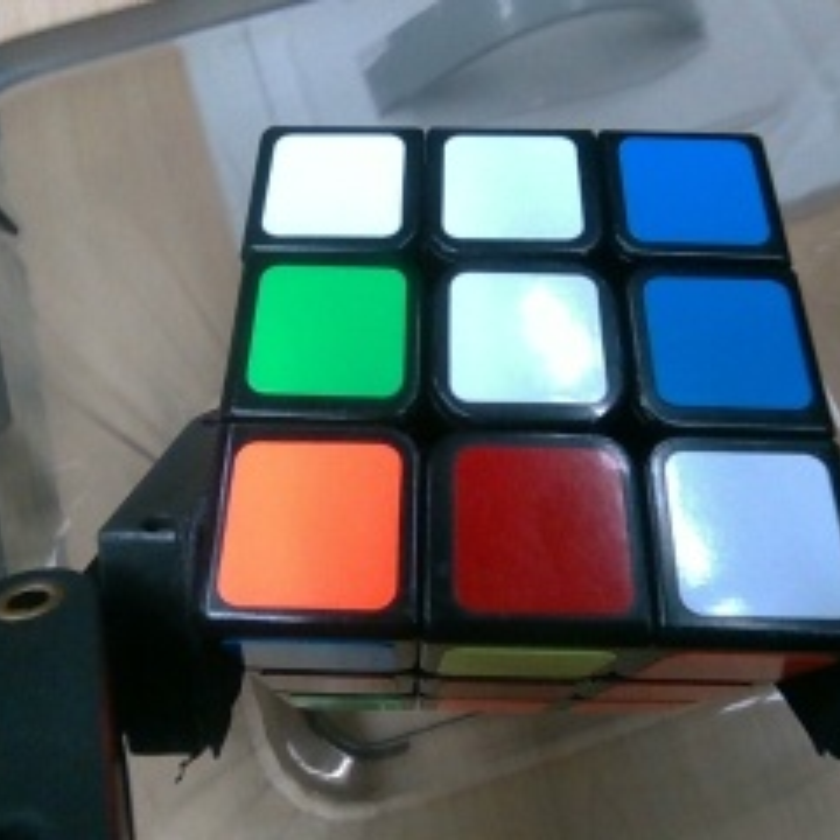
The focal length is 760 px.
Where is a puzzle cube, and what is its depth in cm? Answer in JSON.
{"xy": [516, 383], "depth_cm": 7.6}
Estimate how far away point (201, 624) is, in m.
0.07
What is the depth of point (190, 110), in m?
0.27
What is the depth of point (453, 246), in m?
0.08
